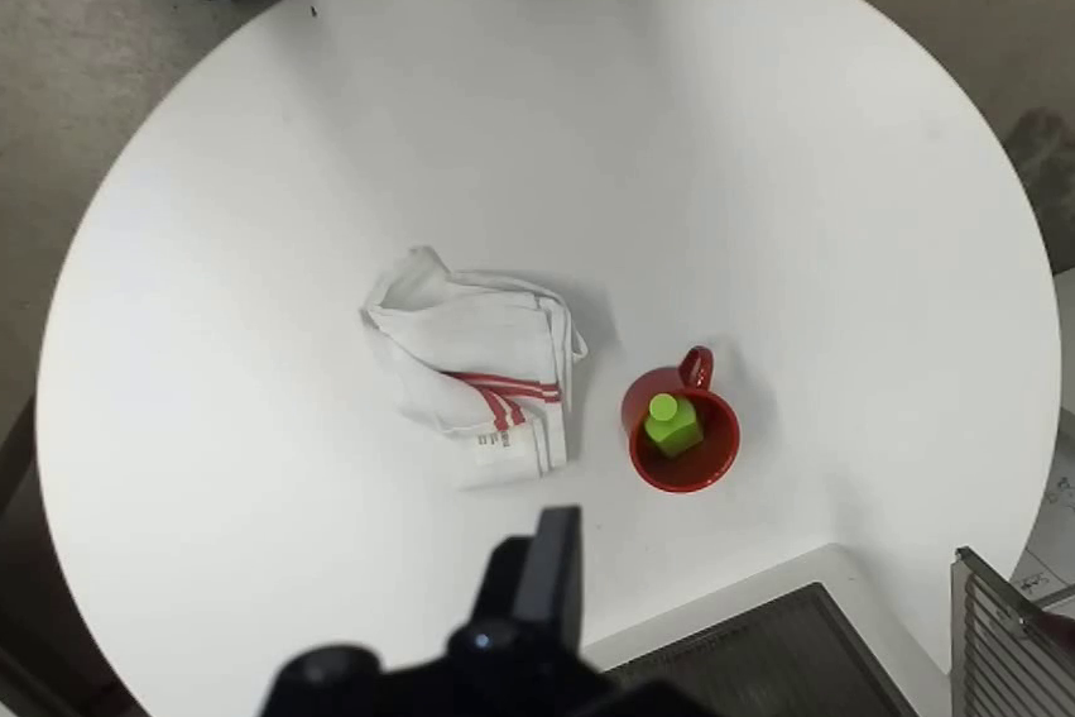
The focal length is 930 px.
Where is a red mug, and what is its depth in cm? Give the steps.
Position in the image: (681, 474)
Opposite edges: (656, 369), (703, 487)
Size in the image = sqrt((703 - 656)^2 + (487 - 369)^2) = 127 px
Actual size: about 11.2 cm
Distance = focal length * actual size / size in the image = 930 * 11.2 / 127 = 82.0 cm
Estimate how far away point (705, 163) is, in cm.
71.8
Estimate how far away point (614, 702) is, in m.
0.097
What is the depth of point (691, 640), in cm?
91.5
